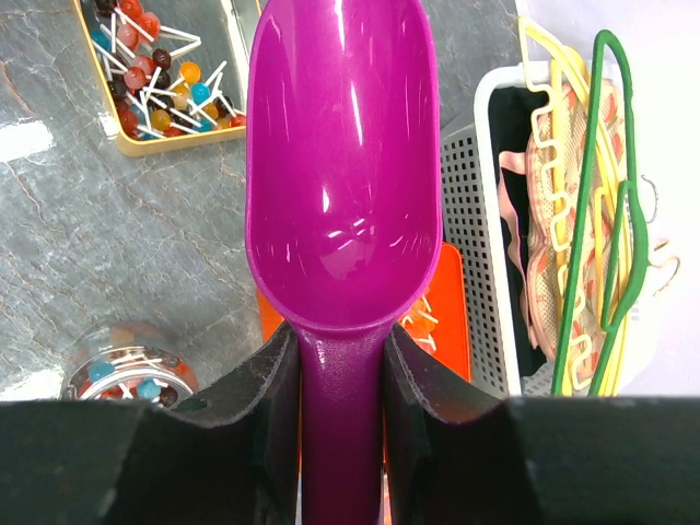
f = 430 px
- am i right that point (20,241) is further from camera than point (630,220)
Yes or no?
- no
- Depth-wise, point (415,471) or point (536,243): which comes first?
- point (415,471)
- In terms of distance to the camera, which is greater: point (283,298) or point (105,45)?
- point (105,45)
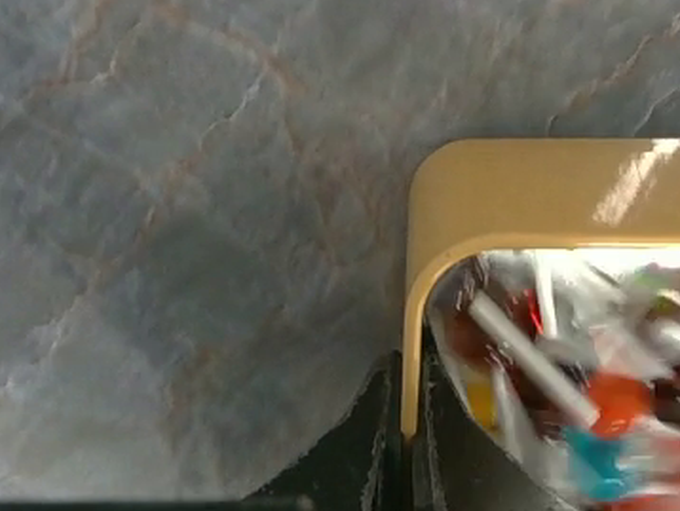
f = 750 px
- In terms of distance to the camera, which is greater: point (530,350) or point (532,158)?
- point (530,350)
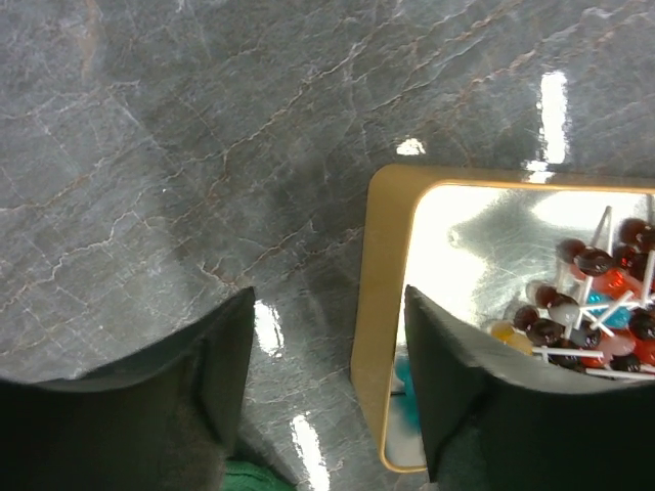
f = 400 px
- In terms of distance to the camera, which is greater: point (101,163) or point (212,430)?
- point (101,163)
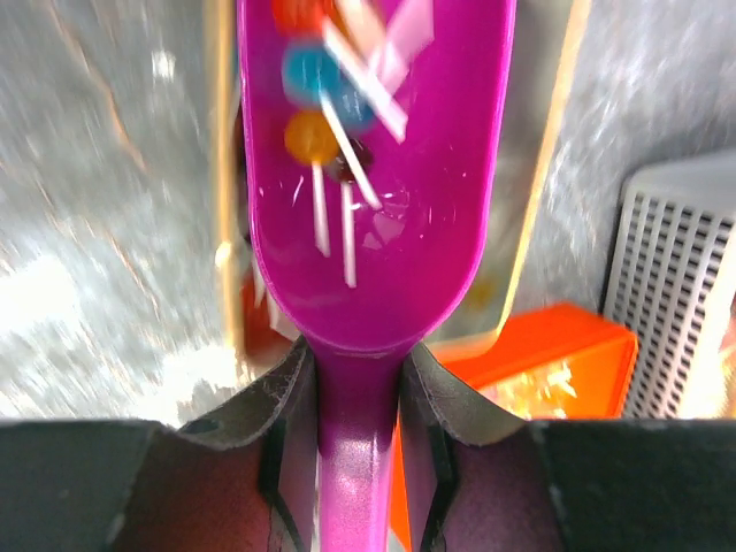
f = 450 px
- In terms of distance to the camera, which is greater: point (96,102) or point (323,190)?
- point (96,102)
